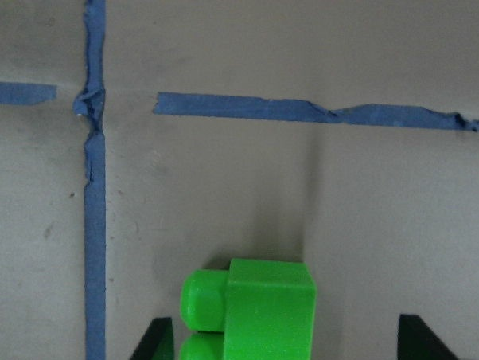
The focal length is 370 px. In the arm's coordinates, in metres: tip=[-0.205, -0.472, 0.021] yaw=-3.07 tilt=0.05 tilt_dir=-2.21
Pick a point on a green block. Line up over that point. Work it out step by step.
Green block: at (262, 318)
Where the gripper would land: (283, 324)
Error right in the image ≈ -0.009 m
Error up in the image ≈ 0.005 m
Image right, in the arm's axes = (cos(yaw), sin(yaw)) = (cos(-3.07), sin(-3.07)) = (-0.997, -0.072)
Image up, in the arm's axes = (-sin(yaw), cos(yaw)) = (0.072, -0.997)
Move = error right × image right + error up × image up = -0.009 × (-0.997, -0.072) + 0.005 × (0.072, -0.997) = (0.009, -0.004) m
New position = tip + move = (-0.205, -0.472) + (0.009, -0.004) = (-0.196, -0.476) m
Distance to move = √(0.009² + (-0.004)²) = 0.010 m
Lined up already (within 0.02 m)? 0.010 < 0.02, so yes
